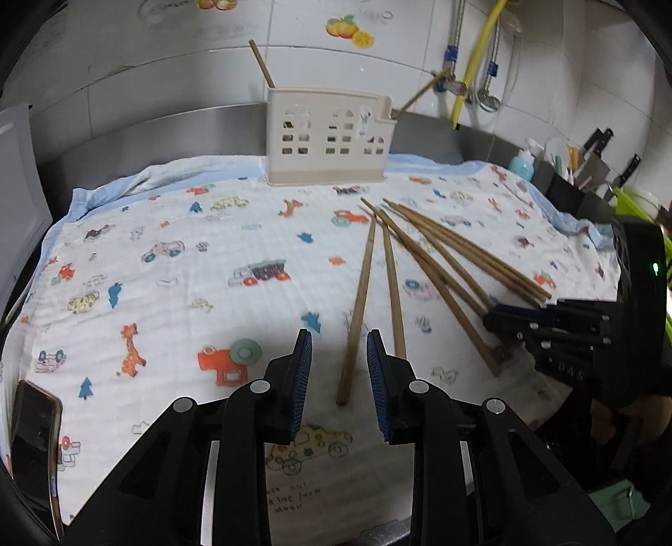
In the comparison between the surface at 206,421 and the surface at 186,139, the closer to the camera is the surface at 206,421.
The surface at 163,318 has a depth from the camera of 17.0 centimeters.
The surface at 536,375 appears at a camera distance of 16.6 centimeters.
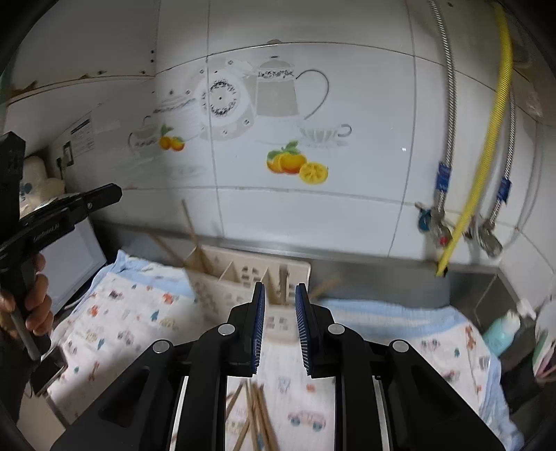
In the comparison between the surface at 141,304 and the surface at 366,346, the closer to the camera is the surface at 366,346.
The surface at 325,332 has a depth from the camera of 7.6 centimeters.
The surface at 329,150 appears at a camera distance of 30.2 centimeters.
